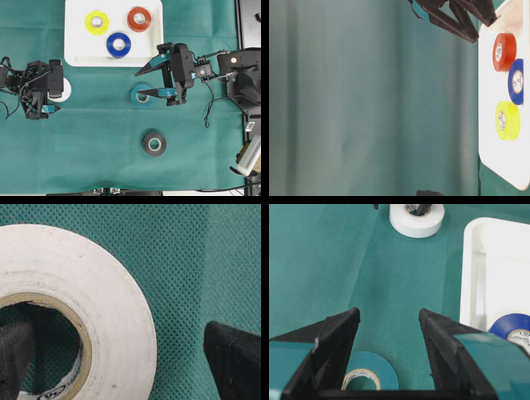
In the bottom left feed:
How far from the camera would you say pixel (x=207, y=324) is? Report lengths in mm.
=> It's roughly 166mm from the lens.
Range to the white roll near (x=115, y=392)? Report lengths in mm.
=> 159mm from the camera.
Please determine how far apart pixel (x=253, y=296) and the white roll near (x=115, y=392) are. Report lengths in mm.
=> I'd say 60mm.
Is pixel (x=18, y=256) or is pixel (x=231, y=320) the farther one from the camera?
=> Probably pixel (x=231, y=320).
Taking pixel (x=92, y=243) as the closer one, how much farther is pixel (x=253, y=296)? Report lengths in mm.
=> 27mm.
